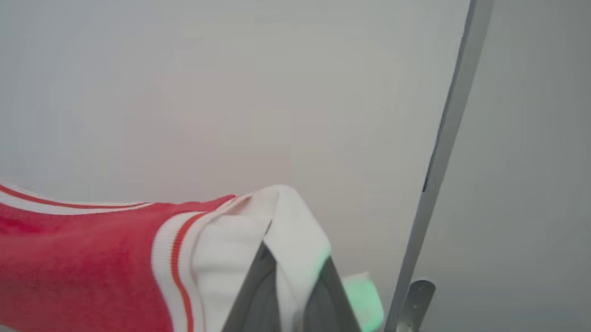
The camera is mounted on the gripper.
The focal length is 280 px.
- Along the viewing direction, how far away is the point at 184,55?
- I'd say 12.8 inches.
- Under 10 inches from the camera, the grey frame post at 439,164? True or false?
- false
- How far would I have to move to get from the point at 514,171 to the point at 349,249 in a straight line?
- Straight line: 9.6 inches.
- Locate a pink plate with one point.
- I'd need a view that shows the pink plate, and this one doesn't.
